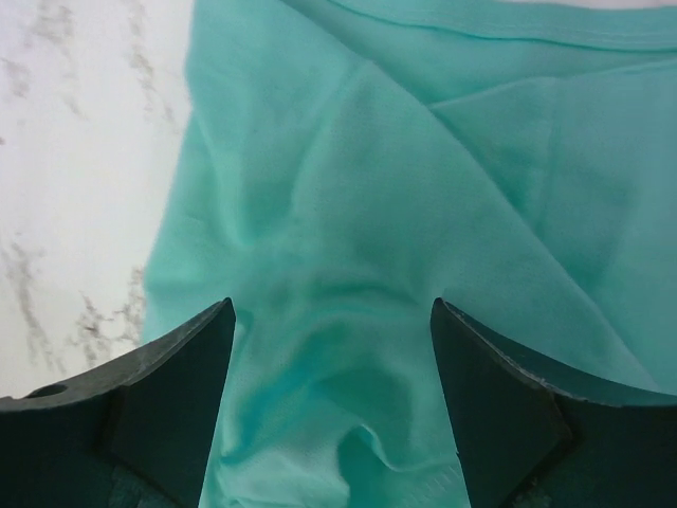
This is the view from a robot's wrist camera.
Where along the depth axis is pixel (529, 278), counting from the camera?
about 0.14 metres
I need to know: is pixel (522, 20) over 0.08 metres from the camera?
yes
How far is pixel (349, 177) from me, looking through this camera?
about 0.15 metres
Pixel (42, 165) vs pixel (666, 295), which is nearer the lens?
pixel (666, 295)
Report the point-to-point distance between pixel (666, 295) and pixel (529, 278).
about 0.04 metres
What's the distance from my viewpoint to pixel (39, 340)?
about 0.26 metres
